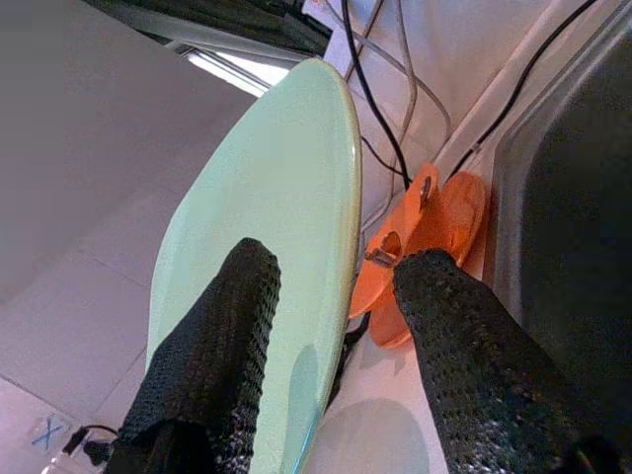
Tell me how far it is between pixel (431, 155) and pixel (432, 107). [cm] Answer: 7.6 centimeters
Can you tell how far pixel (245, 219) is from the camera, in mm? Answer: 231 millimeters
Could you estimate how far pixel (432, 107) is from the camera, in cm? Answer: 51.9 centimeters
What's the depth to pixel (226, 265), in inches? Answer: 3.6 inches
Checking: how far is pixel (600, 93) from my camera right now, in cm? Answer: 34.4 centimeters
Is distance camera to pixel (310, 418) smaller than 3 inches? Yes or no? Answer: no
